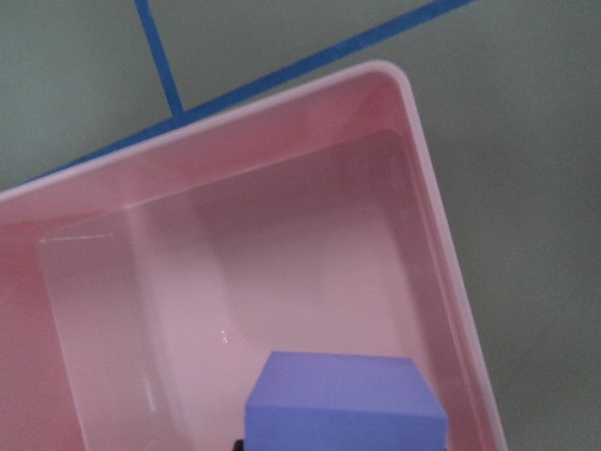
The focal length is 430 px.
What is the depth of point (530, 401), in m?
0.262
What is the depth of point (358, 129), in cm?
26.0
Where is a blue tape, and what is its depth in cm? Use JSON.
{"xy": [161, 70], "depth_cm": 32.0}
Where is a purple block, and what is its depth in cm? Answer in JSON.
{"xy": [312, 401], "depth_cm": 12.1}
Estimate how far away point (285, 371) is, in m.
0.141
